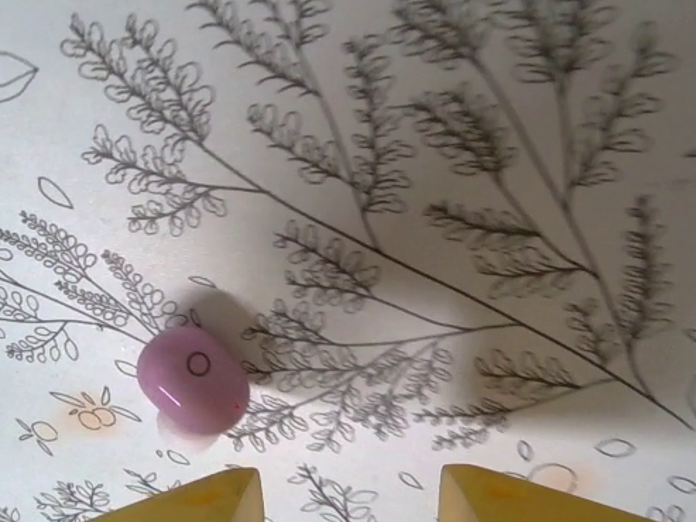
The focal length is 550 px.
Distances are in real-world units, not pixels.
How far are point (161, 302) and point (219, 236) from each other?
0.74 inches

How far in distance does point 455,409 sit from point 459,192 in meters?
0.04

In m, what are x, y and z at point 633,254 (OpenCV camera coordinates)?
(0.045, -0.001, 0.086)

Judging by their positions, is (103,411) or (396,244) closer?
(396,244)

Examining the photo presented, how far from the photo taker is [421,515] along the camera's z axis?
0.12m

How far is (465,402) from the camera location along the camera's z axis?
4.01 inches

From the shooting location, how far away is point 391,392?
4.06 inches

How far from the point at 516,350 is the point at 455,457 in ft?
0.09

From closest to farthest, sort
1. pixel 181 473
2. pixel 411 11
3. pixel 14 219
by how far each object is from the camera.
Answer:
pixel 411 11
pixel 14 219
pixel 181 473

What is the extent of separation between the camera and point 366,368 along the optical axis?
0.10 meters

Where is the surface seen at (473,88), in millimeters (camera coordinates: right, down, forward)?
(18, -25, 80)

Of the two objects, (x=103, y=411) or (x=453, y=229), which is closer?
(x=453, y=229)

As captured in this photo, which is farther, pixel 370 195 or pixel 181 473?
pixel 181 473

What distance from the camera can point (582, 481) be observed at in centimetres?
10.6

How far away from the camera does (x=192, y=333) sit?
0.10 meters

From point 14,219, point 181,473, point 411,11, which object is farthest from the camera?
point 181,473

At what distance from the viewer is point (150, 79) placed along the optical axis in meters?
0.09

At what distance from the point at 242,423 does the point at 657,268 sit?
3.19 inches

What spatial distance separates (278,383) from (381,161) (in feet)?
0.16

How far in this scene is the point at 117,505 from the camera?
127 millimetres

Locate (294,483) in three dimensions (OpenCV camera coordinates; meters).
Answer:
(-0.011, 0.048, 0.116)

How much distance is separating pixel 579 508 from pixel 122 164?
3.39 inches

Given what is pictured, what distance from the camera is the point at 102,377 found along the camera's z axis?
111 millimetres
